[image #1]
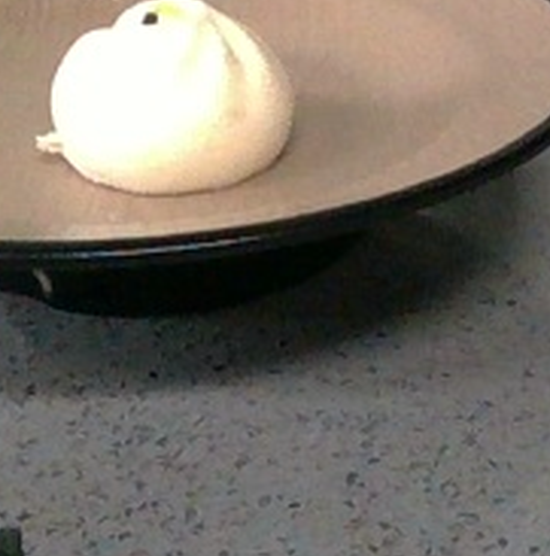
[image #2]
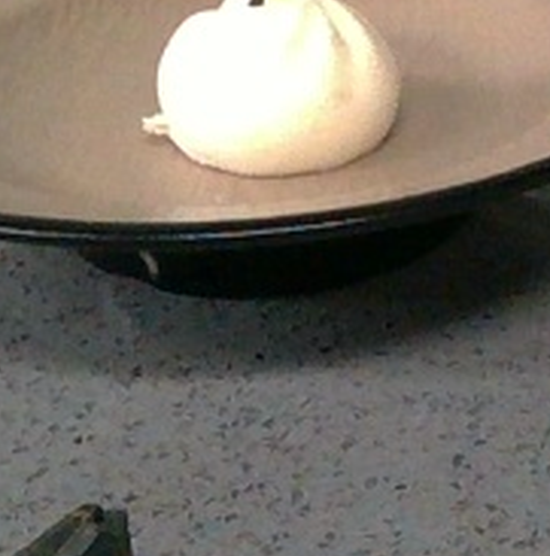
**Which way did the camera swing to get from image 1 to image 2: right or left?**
Left

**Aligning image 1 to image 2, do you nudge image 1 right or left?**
Right

